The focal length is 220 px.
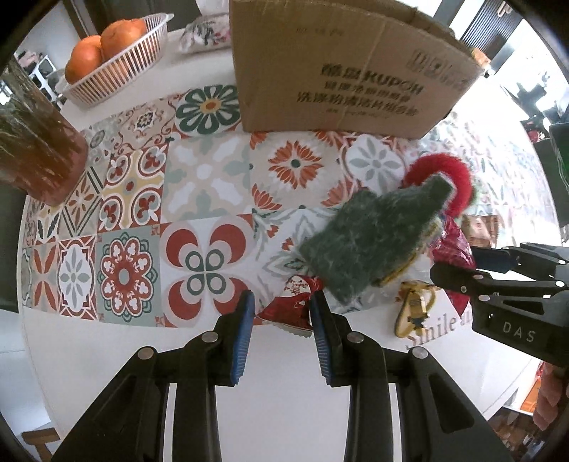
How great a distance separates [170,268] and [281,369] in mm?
139

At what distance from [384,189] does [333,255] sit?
116 millimetres

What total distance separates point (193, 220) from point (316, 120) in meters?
0.160

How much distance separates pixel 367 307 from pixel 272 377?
0.361 feet

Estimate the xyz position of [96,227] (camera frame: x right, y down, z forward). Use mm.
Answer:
(-217, -16, 187)

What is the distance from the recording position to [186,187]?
7.94 inches

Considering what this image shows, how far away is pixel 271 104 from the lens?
173mm

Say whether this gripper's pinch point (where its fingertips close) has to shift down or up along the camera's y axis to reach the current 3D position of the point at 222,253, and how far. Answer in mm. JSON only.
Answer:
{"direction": "up", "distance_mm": 24}

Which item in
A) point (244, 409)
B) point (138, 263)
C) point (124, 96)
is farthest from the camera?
point (124, 96)

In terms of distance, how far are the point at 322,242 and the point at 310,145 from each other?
0.115 metres

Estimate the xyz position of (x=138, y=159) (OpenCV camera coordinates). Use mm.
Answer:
(-170, -98, 206)

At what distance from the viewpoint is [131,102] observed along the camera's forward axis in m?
0.225

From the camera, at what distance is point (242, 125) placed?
0.719 ft

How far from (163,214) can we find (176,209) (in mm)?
15

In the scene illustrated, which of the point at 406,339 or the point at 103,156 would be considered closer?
the point at 406,339

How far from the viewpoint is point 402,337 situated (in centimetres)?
17.8

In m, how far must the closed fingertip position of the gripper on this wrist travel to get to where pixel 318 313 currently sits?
0.037

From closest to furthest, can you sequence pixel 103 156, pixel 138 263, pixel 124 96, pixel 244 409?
pixel 244 409 → pixel 138 263 → pixel 103 156 → pixel 124 96

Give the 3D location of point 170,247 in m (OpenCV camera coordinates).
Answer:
(-0.106, 0.006, 0.189)

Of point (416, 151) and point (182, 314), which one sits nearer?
point (182, 314)

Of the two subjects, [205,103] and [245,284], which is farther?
[205,103]

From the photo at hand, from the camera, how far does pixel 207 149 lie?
21.2 cm

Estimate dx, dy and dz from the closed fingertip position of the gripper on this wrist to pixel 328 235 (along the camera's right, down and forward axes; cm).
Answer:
(3.8, -4.0, 4.4)

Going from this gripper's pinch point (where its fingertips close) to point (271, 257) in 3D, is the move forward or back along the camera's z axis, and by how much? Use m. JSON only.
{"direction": "forward", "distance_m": 0.062}

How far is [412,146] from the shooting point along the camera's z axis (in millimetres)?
231

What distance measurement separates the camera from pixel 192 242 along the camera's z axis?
192 mm

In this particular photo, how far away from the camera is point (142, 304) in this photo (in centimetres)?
17.6
